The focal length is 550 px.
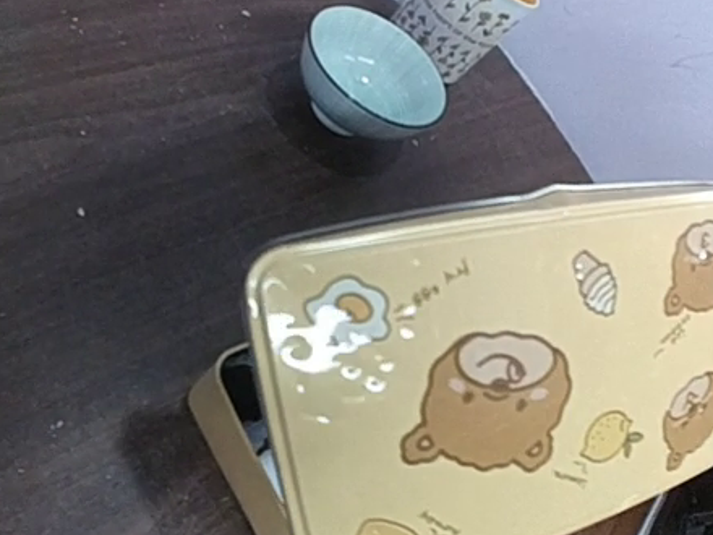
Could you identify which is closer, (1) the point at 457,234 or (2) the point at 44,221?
(1) the point at 457,234

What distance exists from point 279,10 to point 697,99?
461 millimetres

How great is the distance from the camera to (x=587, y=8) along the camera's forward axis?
1.878 ft

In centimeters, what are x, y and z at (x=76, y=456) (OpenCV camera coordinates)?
(-12.8, 8.4, 21.7)

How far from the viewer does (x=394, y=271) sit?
0.467ft

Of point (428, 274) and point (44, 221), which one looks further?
point (44, 221)

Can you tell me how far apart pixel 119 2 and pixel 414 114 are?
23.1cm

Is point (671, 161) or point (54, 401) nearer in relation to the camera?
point (54, 401)

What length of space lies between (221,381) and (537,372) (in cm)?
14.6

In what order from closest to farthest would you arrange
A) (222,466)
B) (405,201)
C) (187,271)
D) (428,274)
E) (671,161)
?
(428,274), (222,466), (187,271), (405,201), (671,161)

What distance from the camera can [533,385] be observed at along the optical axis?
15.7cm

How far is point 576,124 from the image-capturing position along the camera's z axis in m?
0.64

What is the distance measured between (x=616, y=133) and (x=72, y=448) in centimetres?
64.7

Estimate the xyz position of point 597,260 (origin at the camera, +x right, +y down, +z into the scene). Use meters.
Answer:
(0.073, -0.003, 0.155)

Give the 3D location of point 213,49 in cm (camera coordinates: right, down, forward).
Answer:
(-10.3, -15.9, 36.6)

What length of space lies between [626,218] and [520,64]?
581 millimetres

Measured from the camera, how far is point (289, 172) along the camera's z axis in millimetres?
352

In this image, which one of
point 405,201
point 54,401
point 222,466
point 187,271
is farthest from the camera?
point 405,201

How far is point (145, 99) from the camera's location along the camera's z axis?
0.32 m

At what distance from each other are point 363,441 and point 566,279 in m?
0.08

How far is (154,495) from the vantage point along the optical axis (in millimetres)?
228

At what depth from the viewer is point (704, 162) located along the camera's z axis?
1.776 ft

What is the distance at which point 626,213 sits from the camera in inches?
6.12
